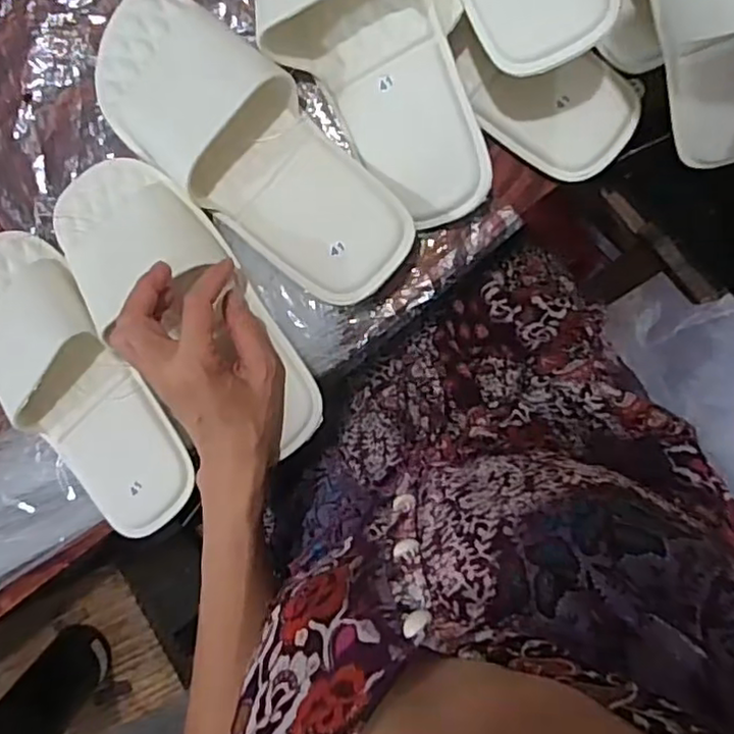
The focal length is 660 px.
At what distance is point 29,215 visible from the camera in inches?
18.71

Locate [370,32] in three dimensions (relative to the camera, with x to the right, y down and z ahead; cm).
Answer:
(0.2, -22.4, 42.2)

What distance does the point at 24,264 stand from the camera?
46.9 centimetres

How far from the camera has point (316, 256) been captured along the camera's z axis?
17.41 inches

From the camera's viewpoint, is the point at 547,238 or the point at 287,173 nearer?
the point at 287,173

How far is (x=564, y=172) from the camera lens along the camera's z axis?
0.458m

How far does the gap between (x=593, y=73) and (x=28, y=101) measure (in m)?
0.411

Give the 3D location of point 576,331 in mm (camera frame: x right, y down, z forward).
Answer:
(172, -31, 556)

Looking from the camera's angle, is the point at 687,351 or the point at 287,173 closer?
the point at 287,173

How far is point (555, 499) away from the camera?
0.932ft

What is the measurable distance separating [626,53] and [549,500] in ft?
1.086

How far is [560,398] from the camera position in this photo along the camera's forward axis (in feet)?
1.487

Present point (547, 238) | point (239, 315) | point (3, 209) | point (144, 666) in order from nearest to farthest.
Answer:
point (239, 315)
point (3, 209)
point (144, 666)
point (547, 238)

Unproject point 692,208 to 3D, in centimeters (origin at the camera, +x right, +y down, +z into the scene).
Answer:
(23.1, -11.5, 47.7)

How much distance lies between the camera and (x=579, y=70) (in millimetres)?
443

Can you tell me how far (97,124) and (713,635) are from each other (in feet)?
1.568

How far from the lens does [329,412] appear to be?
0.603m

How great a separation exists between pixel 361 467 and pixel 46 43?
40.3 centimetres

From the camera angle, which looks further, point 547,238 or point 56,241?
point 547,238

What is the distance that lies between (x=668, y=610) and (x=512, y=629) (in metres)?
0.053

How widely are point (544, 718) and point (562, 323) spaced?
0.428m

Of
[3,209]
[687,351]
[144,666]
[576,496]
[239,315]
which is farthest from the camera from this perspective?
[687,351]

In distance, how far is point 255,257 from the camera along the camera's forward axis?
46.3 centimetres
